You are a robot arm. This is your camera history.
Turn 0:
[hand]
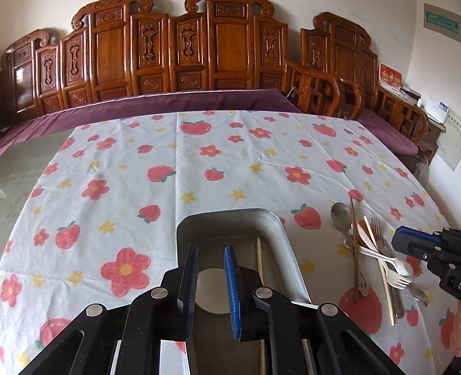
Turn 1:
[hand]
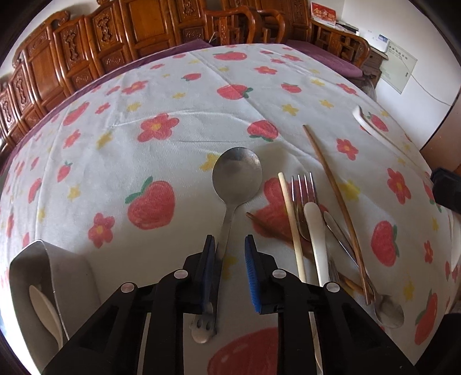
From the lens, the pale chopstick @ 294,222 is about 13.3 cm away.
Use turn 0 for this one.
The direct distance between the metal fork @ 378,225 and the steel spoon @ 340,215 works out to 9.0 cm.
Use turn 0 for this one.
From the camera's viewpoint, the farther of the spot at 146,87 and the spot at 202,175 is the spot at 146,87.
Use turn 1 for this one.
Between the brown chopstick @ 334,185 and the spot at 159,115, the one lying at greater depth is the spot at 159,115.
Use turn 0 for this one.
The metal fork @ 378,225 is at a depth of 32.3 cm.
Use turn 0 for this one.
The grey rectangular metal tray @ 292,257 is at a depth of 21.1 cm.
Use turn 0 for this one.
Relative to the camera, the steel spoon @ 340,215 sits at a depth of 32.6 cm.
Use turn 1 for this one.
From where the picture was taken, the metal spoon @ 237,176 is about 15.2 cm away.
